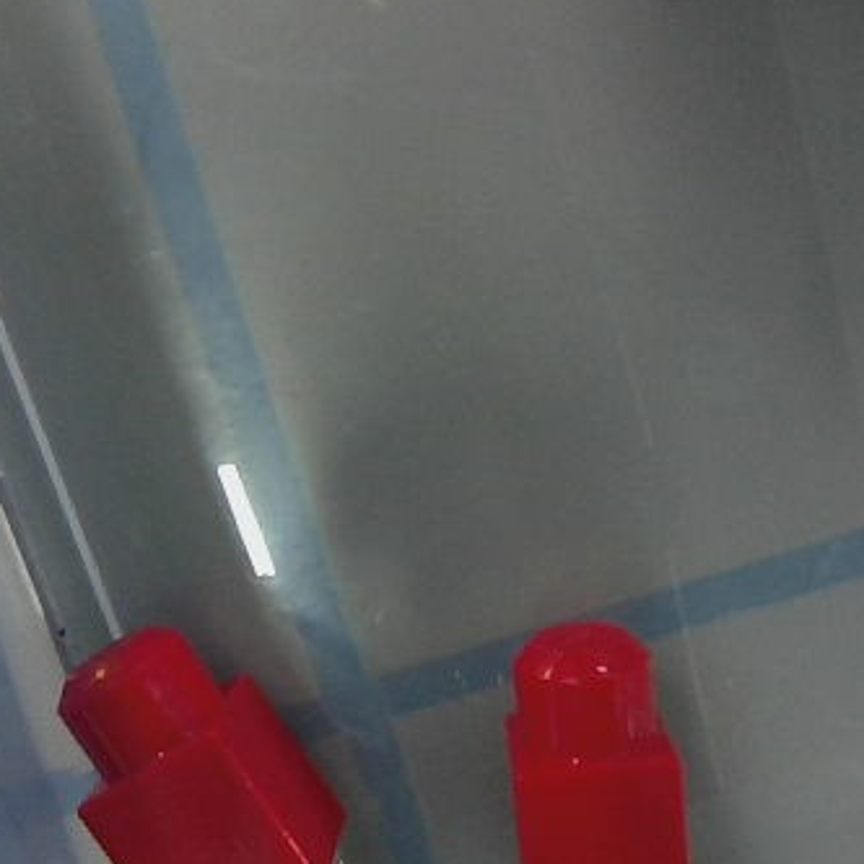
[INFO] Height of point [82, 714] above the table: 3.0 centimeters
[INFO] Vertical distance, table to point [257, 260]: 0.0 centimeters
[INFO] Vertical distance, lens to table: 23.9 centimeters
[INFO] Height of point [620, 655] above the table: 2.4 centimeters
